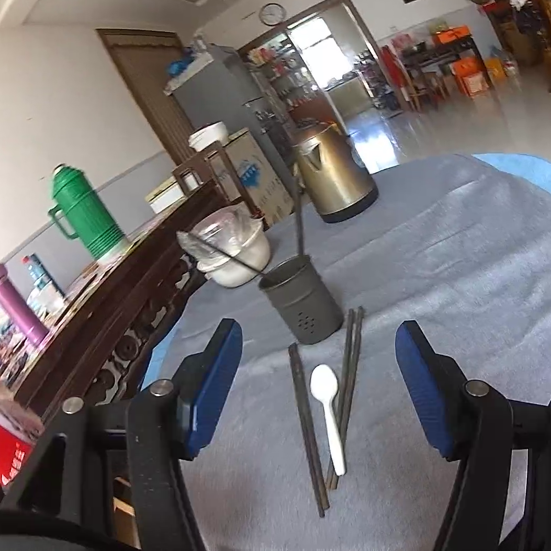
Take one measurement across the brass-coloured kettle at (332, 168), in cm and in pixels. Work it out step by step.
Physical span ≈ 13.7 cm
Endpoints: (304, 184), (358, 155)
Apparent span = sqrt((358 - 304)^2 + (184 - 155)^2) = 61 px
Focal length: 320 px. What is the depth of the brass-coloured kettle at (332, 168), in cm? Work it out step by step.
Distance from the camera = focal length * physical span / apparent span = 320 * 13.7 / 61 = 71.9 cm
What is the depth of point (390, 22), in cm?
371.9
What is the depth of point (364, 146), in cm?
364.7
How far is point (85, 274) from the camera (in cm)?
111.4
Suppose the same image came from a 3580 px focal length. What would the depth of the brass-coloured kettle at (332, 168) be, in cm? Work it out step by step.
Distance from the camera = focal length * physical span / apparent span = 3580 * 13.7 / 61 = 804.0 cm
